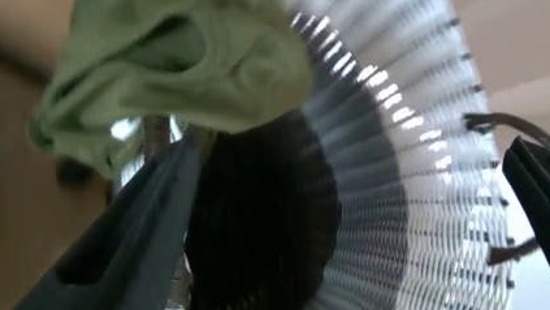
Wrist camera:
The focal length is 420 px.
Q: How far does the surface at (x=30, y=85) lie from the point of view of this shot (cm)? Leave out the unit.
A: 58.6
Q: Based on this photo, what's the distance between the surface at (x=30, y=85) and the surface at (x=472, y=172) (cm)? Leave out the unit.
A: 55.5
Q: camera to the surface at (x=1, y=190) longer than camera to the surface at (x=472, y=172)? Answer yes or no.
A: Yes.
